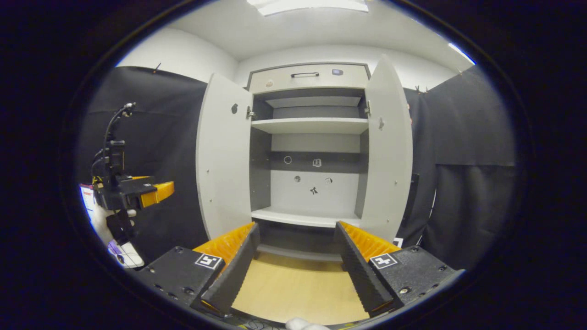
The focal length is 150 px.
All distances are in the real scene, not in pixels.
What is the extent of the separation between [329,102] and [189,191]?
1143 mm

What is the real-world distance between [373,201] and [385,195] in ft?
0.337

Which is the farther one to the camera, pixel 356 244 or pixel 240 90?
pixel 240 90

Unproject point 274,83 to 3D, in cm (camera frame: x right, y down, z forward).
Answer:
(-9.0, -42.2, 54.3)

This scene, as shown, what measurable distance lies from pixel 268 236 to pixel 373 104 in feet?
2.997

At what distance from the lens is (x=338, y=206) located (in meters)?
0.852

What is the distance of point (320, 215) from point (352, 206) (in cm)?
24.4

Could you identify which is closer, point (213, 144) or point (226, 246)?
point (226, 246)

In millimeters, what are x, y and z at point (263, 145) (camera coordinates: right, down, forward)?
(-172, -147, 791)

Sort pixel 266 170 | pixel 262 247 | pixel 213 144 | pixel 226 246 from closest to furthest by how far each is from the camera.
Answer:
pixel 226 246
pixel 213 144
pixel 262 247
pixel 266 170

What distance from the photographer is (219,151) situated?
16.01 inches

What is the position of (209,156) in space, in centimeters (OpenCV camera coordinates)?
(-23.9, -3.7, 36.3)

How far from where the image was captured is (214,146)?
379 mm

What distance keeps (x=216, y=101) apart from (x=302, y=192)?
28.92 inches

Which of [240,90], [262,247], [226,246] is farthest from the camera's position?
[262,247]

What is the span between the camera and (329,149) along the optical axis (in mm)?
834

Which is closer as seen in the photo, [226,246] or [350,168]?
[226,246]

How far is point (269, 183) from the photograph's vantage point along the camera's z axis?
92.1 centimetres

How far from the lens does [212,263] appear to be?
6.0 cm

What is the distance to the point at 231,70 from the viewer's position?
140.9 centimetres

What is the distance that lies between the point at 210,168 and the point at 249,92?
0.413m

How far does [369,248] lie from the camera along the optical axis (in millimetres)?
87

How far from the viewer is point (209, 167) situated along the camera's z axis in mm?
362
